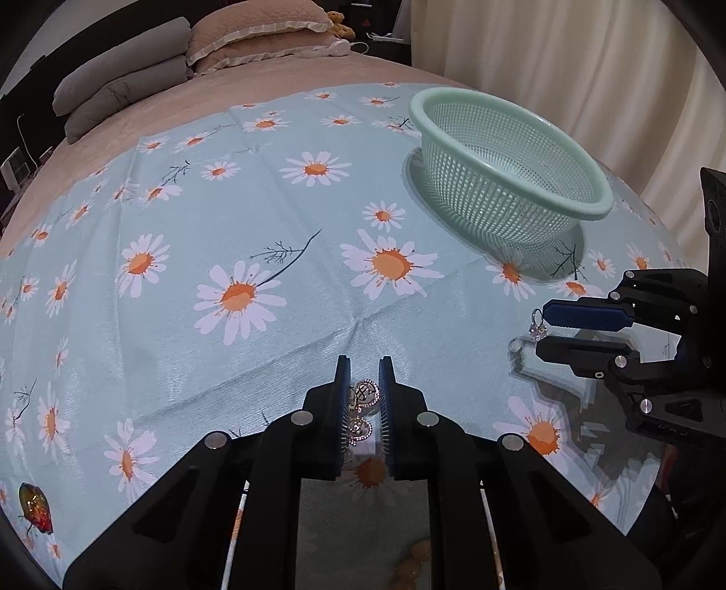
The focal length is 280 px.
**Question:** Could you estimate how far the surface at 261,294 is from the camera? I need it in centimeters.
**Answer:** approx. 16.6 centimeters

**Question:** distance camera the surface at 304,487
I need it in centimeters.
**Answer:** approx. 10.9 centimeters

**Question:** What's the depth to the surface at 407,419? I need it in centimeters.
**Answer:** approx. 7.9 centimeters

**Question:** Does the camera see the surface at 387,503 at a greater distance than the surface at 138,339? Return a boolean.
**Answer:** false

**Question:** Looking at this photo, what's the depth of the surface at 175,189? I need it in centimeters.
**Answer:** approx. 22.1 centimeters

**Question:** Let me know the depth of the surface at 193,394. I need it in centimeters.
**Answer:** approx. 12.7 centimeters

